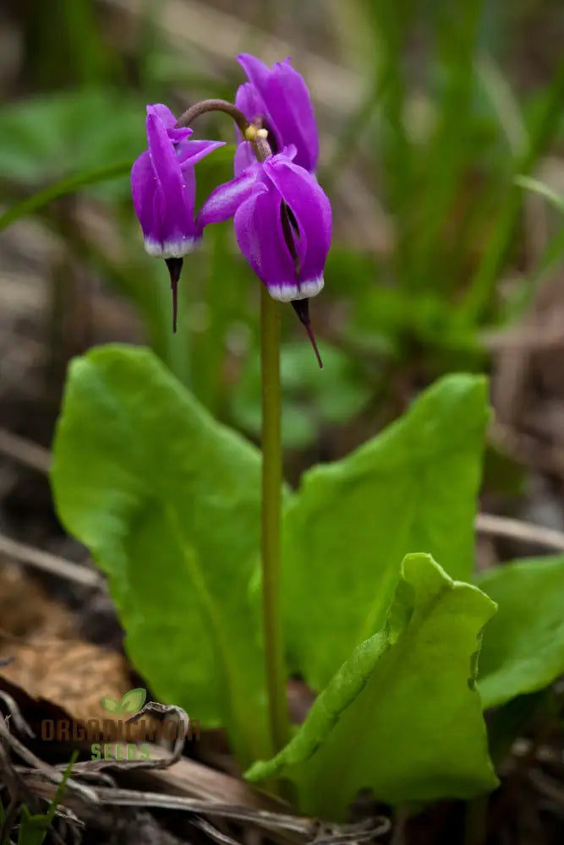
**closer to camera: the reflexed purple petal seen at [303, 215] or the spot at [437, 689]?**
It's the reflexed purple petal seen at [303, 215].

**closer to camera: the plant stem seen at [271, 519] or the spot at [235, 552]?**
It's the plant stem seen at [271, 519].

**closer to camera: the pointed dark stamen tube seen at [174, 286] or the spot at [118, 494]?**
It's the pointed dark stamen tube seen at [174, 286].

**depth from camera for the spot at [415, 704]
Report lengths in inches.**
That's 7.0 in.

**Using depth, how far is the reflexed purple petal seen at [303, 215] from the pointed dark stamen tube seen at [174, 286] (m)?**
I get 0.017 m.

